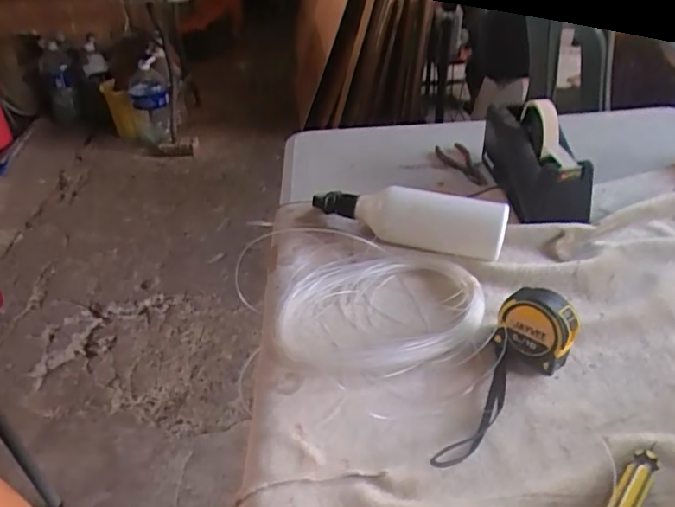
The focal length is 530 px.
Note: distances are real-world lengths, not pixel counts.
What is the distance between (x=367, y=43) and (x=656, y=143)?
62.11 inches

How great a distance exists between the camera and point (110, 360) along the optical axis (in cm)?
156.5

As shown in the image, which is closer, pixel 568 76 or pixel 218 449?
pixel 218 449

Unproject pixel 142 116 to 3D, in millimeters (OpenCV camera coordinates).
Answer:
(-969, -680, 2632)

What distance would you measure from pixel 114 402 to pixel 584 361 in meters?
1.278

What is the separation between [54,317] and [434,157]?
4.788 ft

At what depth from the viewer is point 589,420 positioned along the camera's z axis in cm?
44.5

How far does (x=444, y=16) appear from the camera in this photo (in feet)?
6.021

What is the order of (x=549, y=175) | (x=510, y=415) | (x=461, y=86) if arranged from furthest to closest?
(x=461, y=86) > (x=549, y=175) > (x=510, y=415)

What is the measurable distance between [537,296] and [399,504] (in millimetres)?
214

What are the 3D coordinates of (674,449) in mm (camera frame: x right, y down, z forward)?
(265, 154, 417)

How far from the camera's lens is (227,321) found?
1675mm

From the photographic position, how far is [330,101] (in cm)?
269.7

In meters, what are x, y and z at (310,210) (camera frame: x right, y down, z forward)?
(-0.035, -0.056, 0.700)

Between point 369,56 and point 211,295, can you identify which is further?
point 369,56

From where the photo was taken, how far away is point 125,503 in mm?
1192

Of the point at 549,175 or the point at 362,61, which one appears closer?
the point at 549,175

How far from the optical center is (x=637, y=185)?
72.4 centimetres

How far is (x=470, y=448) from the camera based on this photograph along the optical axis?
0.421m

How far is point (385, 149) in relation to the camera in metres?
0.827

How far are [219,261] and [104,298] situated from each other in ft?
1.331

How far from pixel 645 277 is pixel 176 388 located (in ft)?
3.950

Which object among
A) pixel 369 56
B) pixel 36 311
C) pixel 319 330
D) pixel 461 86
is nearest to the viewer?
pixel 319 330
